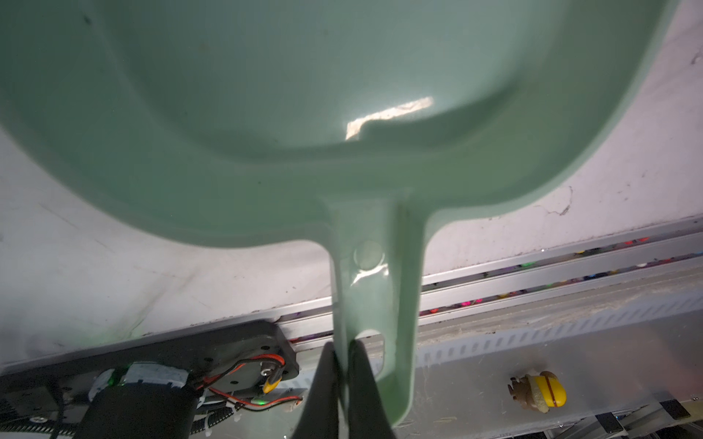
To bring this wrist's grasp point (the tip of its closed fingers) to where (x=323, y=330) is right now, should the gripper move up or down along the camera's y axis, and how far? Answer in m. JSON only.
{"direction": "down", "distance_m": 0.028}

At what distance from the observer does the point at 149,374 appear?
0.473 ft

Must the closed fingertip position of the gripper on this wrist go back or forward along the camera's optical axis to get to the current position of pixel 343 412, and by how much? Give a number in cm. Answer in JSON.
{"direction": "back", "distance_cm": 2.7}

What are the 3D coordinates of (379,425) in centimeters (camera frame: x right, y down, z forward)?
(0.8, 4.7, 5.9)

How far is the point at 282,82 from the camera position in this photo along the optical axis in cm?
7.3

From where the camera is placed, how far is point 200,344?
0.521 ft

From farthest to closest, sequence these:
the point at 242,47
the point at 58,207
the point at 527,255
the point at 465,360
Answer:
the point at 465,360
the point at 527,255
the point at 58,207
the point at 242,47

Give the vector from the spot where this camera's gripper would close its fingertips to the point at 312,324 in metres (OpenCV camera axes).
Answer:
(-0.022, 0.021, 0.081)

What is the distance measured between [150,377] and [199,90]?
15.8 cm

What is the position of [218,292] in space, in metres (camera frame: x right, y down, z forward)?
(-0.071, 0.040, 0.140)

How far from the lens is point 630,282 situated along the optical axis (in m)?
0.188

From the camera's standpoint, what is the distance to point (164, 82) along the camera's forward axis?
0.070m

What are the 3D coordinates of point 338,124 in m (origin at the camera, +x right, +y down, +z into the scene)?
(-0.002, -0.028, 0.080)

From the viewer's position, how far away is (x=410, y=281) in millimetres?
76

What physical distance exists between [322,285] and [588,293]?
20.7 centimetres

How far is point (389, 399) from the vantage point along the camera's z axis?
0.093 metres

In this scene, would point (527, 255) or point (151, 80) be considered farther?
point (527, 255)

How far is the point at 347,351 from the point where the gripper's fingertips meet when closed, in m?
0.014

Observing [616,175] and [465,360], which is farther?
[465,360]

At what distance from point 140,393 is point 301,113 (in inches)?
6.67

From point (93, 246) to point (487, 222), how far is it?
0.622ft

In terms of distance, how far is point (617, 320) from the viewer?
22.2 cm

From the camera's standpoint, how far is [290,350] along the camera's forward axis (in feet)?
0.600

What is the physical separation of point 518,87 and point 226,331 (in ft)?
0.626

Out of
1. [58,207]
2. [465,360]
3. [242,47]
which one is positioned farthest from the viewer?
[465,360]

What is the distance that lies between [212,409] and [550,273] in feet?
0.995
